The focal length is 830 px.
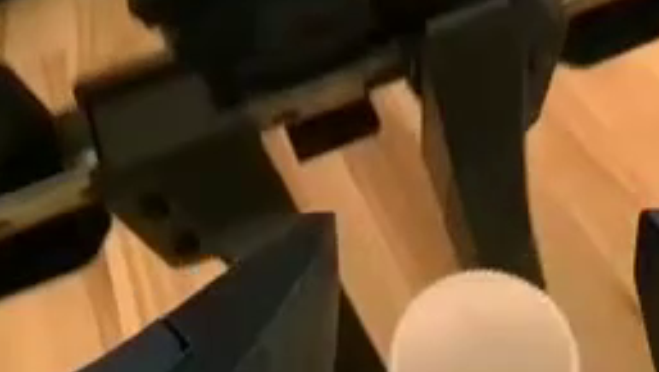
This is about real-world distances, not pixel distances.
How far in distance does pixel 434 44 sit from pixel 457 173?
2.6 centimetres

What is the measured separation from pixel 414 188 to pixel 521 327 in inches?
12.53

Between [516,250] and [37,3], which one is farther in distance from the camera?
[37,3]

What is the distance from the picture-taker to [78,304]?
1.440 feet

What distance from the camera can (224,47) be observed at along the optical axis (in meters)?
0.163

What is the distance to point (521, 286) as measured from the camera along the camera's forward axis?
0.404 ft

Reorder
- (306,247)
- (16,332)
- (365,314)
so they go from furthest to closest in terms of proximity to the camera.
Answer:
(16,332)
(365,314)
(306,247)

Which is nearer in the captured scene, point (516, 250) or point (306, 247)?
point (306, 247)

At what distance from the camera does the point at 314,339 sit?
9.1cm

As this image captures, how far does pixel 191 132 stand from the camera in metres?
0.158

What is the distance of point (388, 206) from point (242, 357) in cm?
36.6

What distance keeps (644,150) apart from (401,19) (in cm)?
28.9

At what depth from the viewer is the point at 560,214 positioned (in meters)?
0.408

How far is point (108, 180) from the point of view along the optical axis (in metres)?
0.160

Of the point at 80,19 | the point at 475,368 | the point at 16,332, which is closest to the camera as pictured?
the point at 475,368

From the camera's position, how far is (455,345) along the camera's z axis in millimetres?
120

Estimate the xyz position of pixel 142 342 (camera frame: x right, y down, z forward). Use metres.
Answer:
(-0.015, 0.013, 0.074)

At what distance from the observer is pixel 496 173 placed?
16.9 cm

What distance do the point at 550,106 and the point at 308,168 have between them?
0.452 ft

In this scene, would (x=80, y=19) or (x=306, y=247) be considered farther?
(x=80, y=19)

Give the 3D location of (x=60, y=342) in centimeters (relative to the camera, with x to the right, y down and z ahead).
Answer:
(-12.8, 7.4, 42.7)

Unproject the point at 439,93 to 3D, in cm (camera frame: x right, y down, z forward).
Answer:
(2.2, -1.8, 16.4)

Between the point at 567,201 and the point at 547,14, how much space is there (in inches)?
10.21
